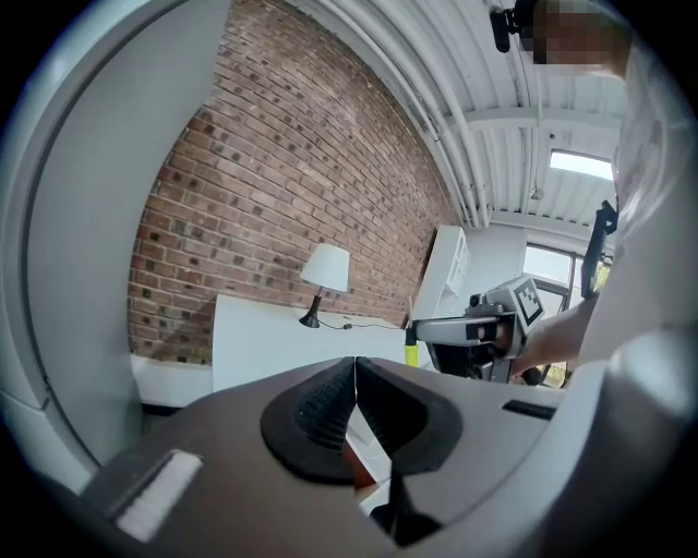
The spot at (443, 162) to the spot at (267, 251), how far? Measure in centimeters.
around 201.0 centimeters
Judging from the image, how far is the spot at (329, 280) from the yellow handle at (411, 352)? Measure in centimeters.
around 49.0 centimeters
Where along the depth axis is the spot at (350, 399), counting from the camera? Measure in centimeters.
around 9.7 centimeters
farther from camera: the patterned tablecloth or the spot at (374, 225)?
no patterned tablecloth visible
